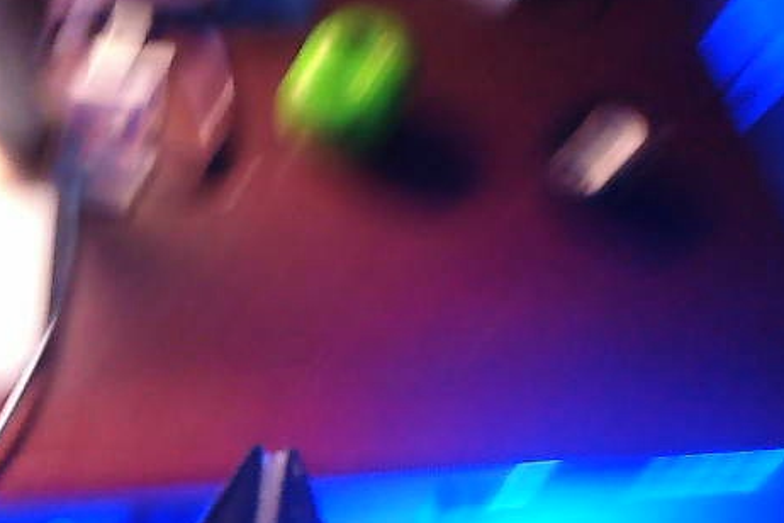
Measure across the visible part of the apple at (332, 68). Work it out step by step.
True size ~ 7.2 cm
Opposite edges: (295, 56), (402, 93)
Size in pixels = sqrt((402 - 295)**2 + (93 - 56)**2) = 113 px
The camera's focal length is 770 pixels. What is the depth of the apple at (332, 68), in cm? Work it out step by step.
Depth = focal length * true size / size in pixels = 770 * 7.2 / 113 = 49.1 cm
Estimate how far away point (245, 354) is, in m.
0.444
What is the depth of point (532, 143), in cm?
53.9
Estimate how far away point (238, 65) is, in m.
0.559
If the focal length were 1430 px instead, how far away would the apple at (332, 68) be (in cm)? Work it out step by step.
Depth = focal length * true size / size in pixels = 1430 * 7.2 / 113 = 91.1 cm
